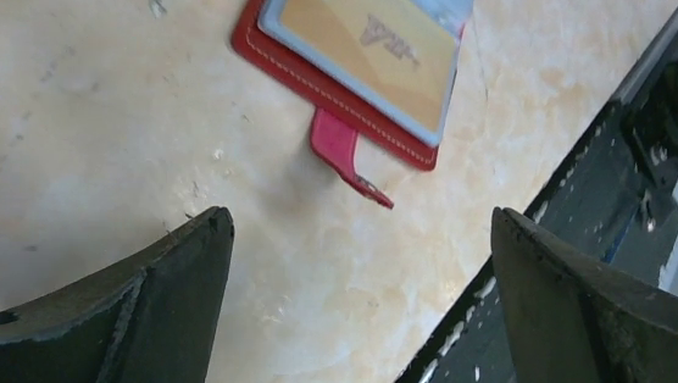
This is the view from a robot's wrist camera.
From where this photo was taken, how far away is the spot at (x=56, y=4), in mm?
About 151 mm.
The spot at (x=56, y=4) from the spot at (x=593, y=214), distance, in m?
About 0.301 m.
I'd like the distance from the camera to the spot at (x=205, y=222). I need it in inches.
About 5.3 in.
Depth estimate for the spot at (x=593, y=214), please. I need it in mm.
About 320 mm.
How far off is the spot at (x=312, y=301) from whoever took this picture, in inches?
About 7.6 in.
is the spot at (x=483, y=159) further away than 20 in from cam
No.
